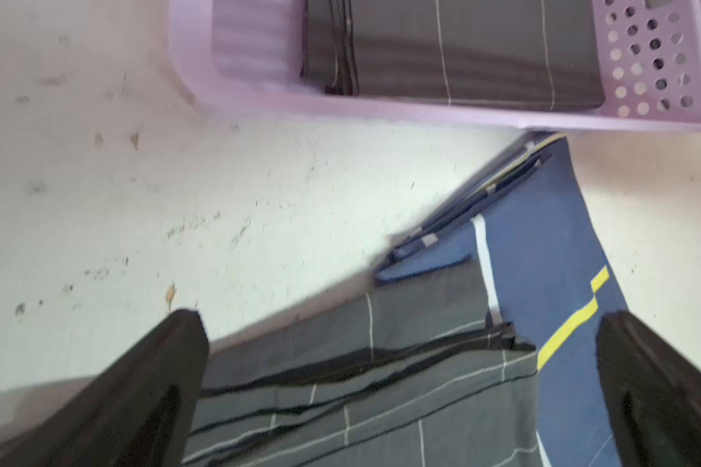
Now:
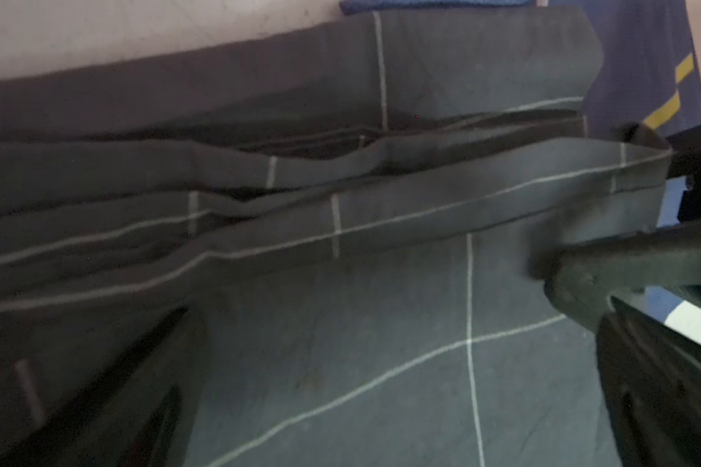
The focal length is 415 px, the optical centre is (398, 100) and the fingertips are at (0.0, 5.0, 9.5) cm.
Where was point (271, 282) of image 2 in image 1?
out of view
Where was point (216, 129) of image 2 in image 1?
[284, 369]
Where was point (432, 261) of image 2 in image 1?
[399, 441]
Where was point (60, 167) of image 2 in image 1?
[216, 402]
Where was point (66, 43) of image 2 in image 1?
[218, 331]
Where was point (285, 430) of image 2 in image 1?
out of view
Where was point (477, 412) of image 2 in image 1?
out of view
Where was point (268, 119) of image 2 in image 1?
[310, 360]
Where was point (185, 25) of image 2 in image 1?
[269, 310]
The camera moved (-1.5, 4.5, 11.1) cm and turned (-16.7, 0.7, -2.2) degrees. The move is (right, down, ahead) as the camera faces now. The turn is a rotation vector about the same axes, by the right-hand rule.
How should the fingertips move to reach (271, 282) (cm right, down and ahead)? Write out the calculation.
In image 1: out of view, so can't triangulate
Depth by eye ≈ 9.8 cm
Right of the camera ≈ -3.0 cm
Down from the camera ≈ 4.1 cm
From the fingertips = (right, down, depth) − fingertips = (-3.0, 4.1, 9.8) − (0.0, 5.0, 9.5) = (-3.0, -0.9, 0.3) cm
Between the fingers? maybe
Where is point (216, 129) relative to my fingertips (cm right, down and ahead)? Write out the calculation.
In image 1: (284, 369)
Lens distortion: small, but non-square pixels can throw off triangulation
Depth by eye ≈ 9.3 cm
Right of the camera = (x − centre x) × depth ÷ focal length = (216 − 398) × 9.3 ÷ 415 = -4.1 cm
Down from the camera = (y − centre y) × depth ÷ focal length = (129 − 100) × 9.3 ÷ 415 = 0.6 cm
From the fingertips = (right, down, depth) − fingertips = (-4.1, 0.6, 9.3) − (0.0, 5.0, 9.5) = (-4.1, -4.4, -0.2) cm
Between the fingers? no
